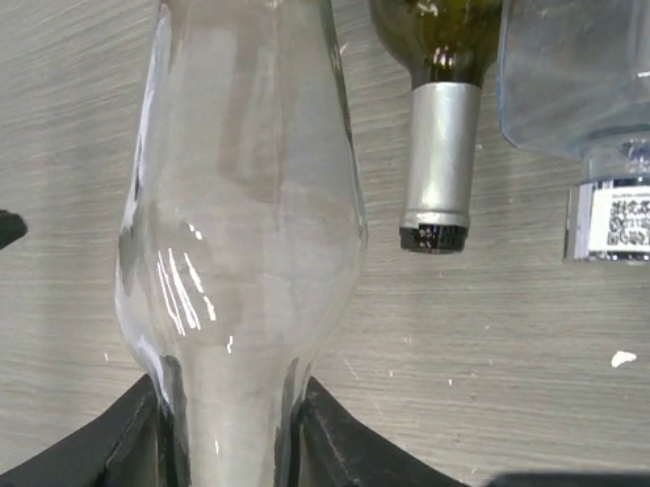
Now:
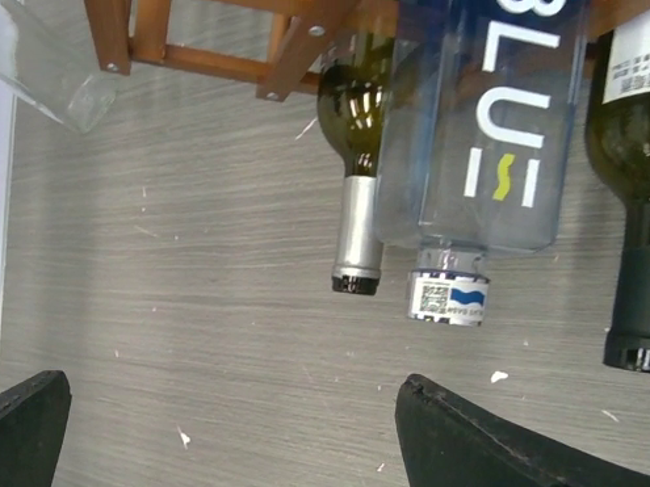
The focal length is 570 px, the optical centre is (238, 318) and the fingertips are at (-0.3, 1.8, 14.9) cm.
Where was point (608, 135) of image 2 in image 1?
out of view
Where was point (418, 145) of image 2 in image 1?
out of view
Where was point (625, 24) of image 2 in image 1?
out of view
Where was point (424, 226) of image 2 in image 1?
[645, 80]
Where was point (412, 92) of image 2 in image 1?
out of view
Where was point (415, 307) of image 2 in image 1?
[596, 240]
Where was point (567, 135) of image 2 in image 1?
out of view
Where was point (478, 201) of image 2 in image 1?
out of view
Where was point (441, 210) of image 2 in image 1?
out of view
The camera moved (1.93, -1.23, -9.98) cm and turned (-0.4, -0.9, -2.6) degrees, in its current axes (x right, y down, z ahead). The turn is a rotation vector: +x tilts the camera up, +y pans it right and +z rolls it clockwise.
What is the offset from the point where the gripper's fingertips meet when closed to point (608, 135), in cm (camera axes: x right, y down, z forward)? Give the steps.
Match in image 1: out of view, so can't triangulate
Estimated depth ≈ 25.0 cm
Right of the camera ≈ 16.5 cm
Down from the camera ≈ -8.1 cm
Offset = (right, down, depth) - fingertips = (16.5, -8.1, 25.0) - (-0.3, 1.8, 14.9) = (16.8, -9.9, 10.1) cm
Between the fingers? no
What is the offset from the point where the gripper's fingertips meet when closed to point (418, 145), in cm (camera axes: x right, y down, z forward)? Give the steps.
Match in image 1: out of view, so can't triangulate
Estimated depth ≈ 22.8 cm
Right of the camera = (x - centre x) · depth / focal length = (418 - 238) · 22.8 / 570 = 7.2 cm
Down from the camera = (y - centre y) · depth / focal length = (145 - 318) · 22.8 / 570 = -6.9 cm
Offset = (right, down, depth) - fingertips = (7.2, -6.9, 22.8) - (-0.3, 1.8, 14.9) = (7.5, -8.7, 7.9) cm
Between the fingers? no
